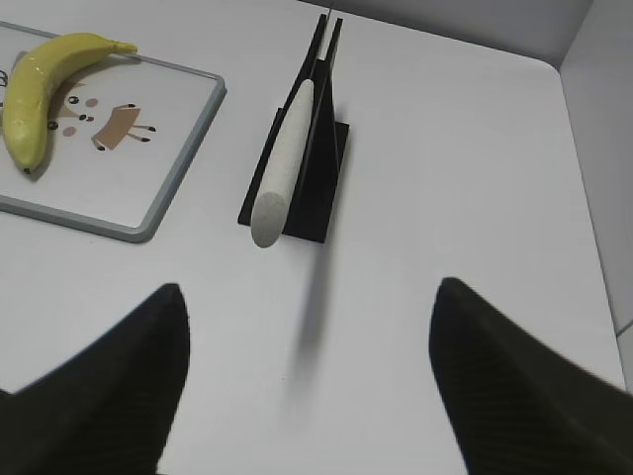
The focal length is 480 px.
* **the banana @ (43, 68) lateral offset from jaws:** 23cm left
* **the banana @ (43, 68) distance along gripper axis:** 36cm
